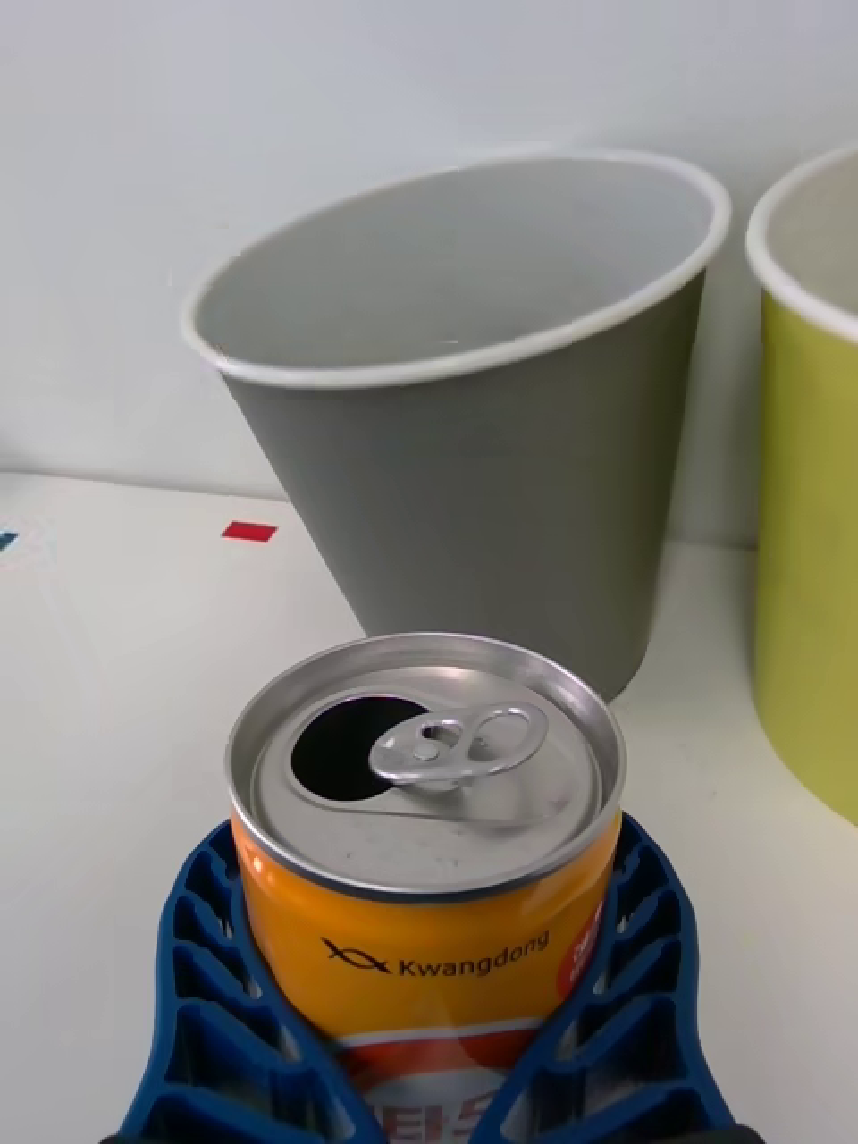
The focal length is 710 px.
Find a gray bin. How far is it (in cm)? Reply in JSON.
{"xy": [492, 399], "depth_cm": 20.6}
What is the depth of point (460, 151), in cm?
33.4
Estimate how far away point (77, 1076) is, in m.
0.290
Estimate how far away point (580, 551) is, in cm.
27.3
